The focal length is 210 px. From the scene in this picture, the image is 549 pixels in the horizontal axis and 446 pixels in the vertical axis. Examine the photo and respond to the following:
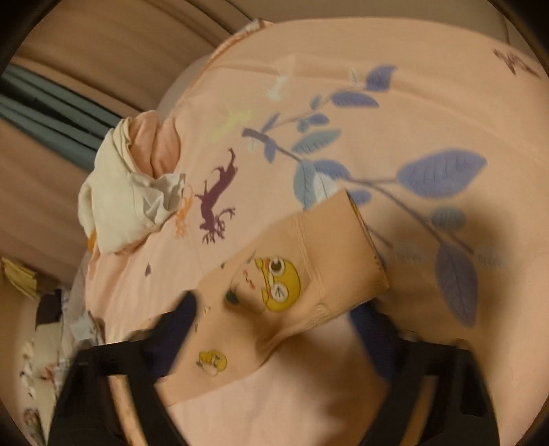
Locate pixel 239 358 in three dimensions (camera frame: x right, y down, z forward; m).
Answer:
(-0.023, 0.084, 0.127)

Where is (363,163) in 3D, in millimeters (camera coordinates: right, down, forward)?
(55, -45, 116)

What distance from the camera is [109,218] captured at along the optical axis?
32.4 centimetres

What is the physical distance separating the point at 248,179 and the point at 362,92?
0.129 m

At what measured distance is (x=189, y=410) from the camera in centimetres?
14.1

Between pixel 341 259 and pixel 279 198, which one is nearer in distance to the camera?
pixel 341 259

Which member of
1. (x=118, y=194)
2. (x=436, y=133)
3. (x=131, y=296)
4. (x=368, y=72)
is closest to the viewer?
(x=436, y=133)

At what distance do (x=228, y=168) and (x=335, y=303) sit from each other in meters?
0.185

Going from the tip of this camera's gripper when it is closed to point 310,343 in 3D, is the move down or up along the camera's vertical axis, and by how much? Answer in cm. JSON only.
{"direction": "down", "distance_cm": 2.5}

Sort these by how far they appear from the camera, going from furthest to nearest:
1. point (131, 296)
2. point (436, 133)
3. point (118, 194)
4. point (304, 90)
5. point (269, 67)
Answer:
point (131, 296), point (118, 194), point (269, 67), point (304, 90), point (436, 133)

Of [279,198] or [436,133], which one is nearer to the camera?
[436,133]

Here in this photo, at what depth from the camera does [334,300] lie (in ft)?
0.336

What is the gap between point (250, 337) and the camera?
12.6cm

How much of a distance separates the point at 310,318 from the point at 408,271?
58mm

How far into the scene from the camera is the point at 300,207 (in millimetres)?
139

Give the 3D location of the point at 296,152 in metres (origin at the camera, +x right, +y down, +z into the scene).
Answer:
(0.018, -0.068, 0.160)

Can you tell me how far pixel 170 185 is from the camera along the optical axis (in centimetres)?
31.0

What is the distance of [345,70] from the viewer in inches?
5.91

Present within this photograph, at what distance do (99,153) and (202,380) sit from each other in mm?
455

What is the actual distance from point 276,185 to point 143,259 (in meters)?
0.295

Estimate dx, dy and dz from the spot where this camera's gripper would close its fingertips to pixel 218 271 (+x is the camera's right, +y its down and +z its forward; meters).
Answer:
(-0.047, -0.008, 0.041)

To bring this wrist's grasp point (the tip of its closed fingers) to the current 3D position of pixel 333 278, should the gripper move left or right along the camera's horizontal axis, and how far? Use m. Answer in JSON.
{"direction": "right", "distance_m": 0.030}

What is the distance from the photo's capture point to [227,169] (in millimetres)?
225

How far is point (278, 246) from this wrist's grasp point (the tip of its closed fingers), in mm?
31

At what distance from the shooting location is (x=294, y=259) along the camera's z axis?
4.90 inches

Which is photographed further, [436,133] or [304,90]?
[304,90]

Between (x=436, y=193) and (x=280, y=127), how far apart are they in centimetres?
15.4
